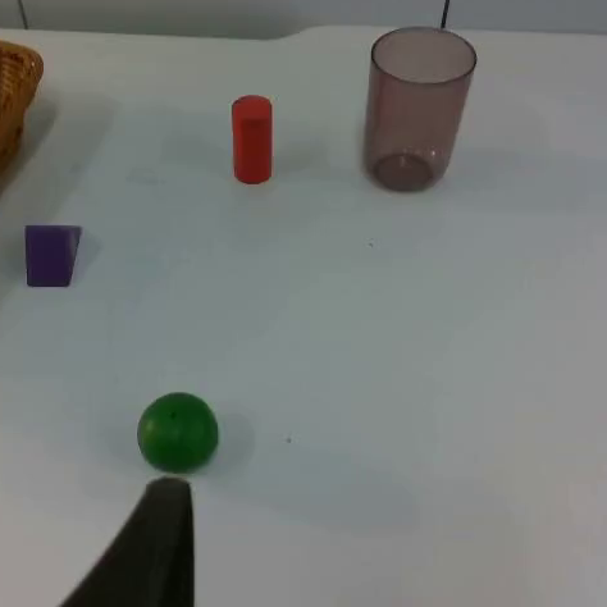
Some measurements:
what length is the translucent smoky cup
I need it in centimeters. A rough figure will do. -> 11 cm
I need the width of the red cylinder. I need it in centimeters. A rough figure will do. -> 3 cm
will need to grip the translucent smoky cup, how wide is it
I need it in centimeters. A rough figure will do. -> 6 cm
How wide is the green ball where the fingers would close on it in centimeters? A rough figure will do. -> 4 cm
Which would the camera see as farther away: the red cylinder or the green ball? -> The red cylinder
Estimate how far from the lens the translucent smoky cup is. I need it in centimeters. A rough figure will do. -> 52 cm
